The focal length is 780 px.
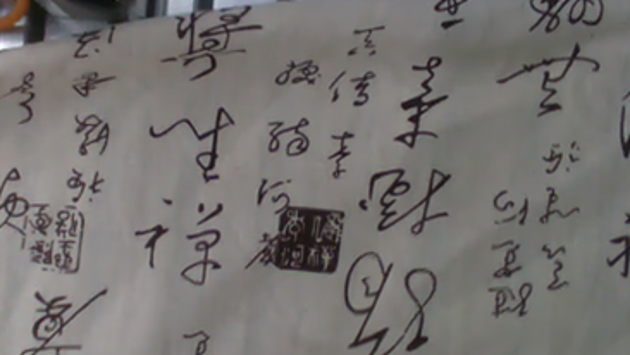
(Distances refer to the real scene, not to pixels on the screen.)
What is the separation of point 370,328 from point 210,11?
0.537ft

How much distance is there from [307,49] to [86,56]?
99mm

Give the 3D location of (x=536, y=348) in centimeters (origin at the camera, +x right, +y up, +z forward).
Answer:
(10.3, -8.0, 37.1)

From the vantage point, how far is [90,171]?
0.36 metres

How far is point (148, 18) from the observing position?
0.37 metres

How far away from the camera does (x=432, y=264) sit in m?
0.37

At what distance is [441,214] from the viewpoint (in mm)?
373

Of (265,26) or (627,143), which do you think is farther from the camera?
(627,143)

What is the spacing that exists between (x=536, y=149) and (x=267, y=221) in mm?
131

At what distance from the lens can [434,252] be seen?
1.220 ft

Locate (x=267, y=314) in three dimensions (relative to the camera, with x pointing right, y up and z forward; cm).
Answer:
(-2.2, -6.5, 36.6)

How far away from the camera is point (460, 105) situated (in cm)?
37.6

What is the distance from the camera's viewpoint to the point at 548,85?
1.243 feet

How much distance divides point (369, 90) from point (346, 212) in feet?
0.19

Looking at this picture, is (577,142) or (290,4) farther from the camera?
(577,142)

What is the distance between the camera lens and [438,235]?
0.37 m

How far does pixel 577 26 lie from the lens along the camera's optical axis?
14.71 inches

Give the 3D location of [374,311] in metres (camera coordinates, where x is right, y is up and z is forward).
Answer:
(0.028, -0.063, 0.369)

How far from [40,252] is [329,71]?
162 mm

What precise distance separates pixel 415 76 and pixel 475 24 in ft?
0.12
